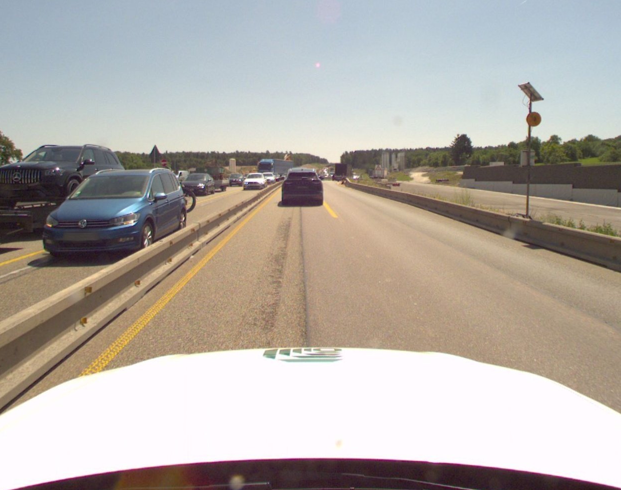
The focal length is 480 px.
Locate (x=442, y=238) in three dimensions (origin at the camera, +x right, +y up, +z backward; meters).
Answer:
(2.95, 0.19, -11.09)

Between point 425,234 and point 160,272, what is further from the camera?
point 425,234

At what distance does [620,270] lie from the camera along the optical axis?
7889 mm

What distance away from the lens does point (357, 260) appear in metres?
8.20

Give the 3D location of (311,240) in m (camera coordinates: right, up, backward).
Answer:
(0.01, 0.13, -10.60)

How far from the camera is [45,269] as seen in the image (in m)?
7.88

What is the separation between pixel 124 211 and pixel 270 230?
423cm

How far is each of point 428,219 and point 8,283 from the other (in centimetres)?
1207

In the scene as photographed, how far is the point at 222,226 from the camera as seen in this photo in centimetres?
1234

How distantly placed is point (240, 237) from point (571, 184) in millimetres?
70108

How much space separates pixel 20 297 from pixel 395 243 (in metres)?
6.81

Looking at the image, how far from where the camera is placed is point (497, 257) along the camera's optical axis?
880 cm

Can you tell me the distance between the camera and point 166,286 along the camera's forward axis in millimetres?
6533

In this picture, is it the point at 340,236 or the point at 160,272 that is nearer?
the point at 160,272

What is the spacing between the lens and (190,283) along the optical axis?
672cm

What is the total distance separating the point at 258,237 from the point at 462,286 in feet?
18.6

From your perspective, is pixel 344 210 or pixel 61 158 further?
pixel 344 210

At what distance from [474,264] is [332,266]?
2336mm

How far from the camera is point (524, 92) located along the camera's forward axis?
11702 millimetres

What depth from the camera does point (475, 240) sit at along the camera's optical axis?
36.2ft

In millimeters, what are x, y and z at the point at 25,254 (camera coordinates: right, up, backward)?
(-5464, -167, -9276)

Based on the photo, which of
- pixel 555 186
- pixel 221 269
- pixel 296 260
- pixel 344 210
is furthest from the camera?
pixel 555 186

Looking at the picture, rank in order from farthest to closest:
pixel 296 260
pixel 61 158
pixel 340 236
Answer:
1. pixel 61 158
2. pixel 340 236
3. pixel 296 260
